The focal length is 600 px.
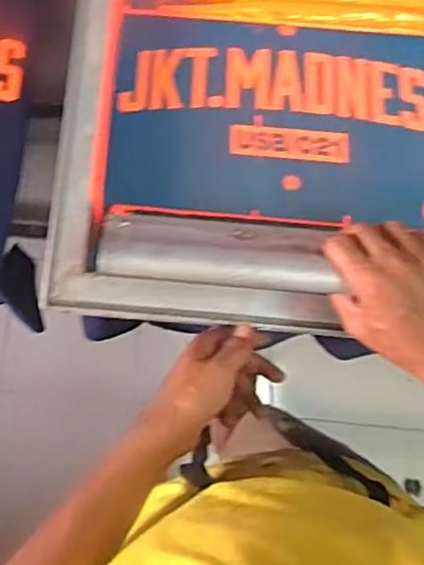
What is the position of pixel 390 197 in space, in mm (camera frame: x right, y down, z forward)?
(176, -91, 636)

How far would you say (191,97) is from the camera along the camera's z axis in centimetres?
61.8

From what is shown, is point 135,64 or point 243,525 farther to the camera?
point 135,64

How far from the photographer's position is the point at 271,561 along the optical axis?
0.373 m

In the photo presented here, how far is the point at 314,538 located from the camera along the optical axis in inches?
15.52

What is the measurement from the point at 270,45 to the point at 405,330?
0.335 metres

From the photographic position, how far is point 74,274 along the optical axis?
1.816ft

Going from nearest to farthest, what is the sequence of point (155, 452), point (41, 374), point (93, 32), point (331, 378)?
point (155, 452)
point (93, 32)
point (41, 374)
point (331, 378)

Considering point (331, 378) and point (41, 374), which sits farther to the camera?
point (331, 378)

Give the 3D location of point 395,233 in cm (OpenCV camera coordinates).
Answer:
(14.3, -4.3, 50.9)

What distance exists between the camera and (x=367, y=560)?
372 mm

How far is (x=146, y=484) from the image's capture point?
47.9 centimetres

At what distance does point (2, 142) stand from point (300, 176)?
315mm

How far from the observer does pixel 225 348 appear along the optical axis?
0.520m

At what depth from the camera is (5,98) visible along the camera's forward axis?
23.15 inches

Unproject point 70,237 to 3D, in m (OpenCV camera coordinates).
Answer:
(-0.134, -0.044, 0.558)

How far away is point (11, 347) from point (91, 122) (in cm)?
83.9

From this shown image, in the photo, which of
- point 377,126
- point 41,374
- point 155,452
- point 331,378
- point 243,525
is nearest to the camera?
point 243,525

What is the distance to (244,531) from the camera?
1.321ft

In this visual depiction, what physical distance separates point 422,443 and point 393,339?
0.965m

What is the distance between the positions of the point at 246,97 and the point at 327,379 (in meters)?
1.246

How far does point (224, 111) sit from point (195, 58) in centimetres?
6.7

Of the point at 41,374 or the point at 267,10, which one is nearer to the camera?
the point at 267,10
